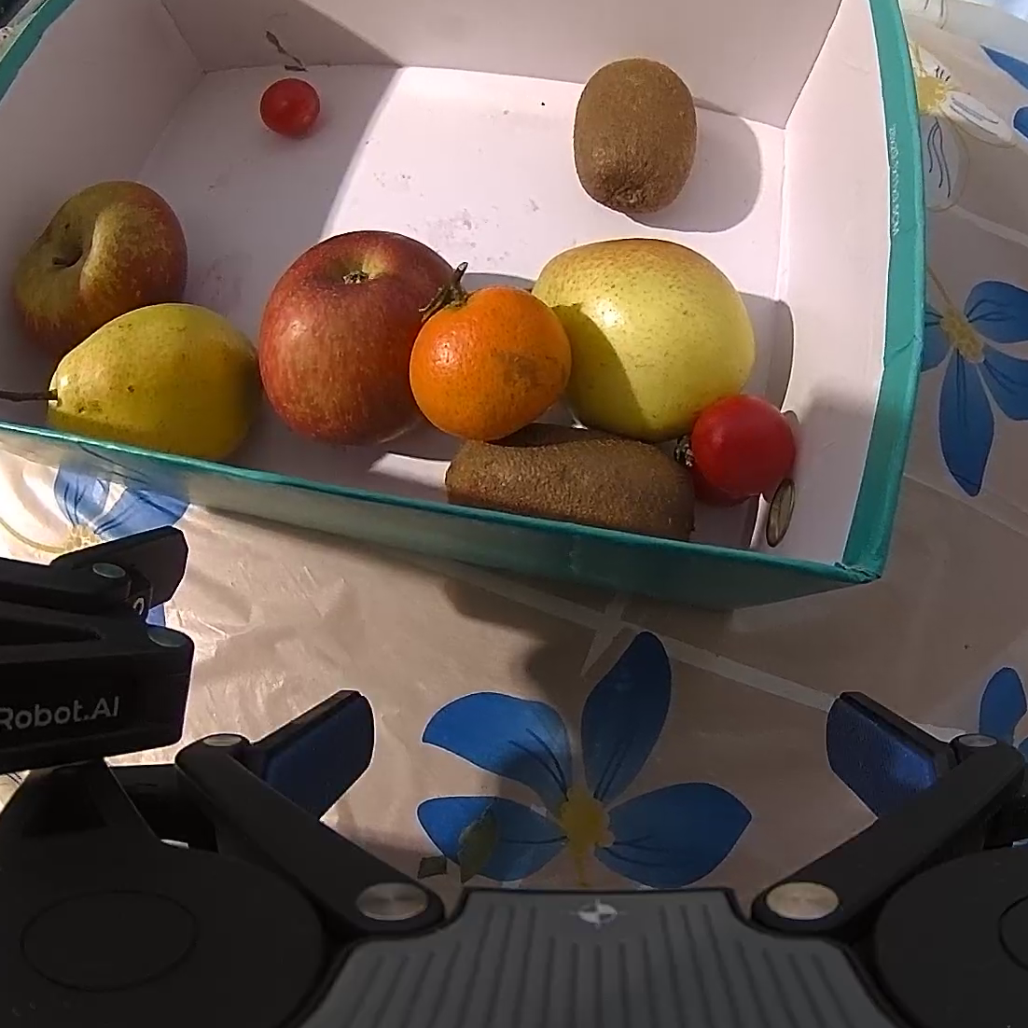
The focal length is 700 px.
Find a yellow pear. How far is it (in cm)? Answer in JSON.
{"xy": [654, 322], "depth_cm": 17.5}
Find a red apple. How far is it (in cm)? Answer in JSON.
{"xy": [343, 317], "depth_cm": 16.7}
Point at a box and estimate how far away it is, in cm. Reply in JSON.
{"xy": [447, 35], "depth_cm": 22.5}
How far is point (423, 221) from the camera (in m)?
0.234
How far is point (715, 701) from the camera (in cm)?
21.5
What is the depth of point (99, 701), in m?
0.078
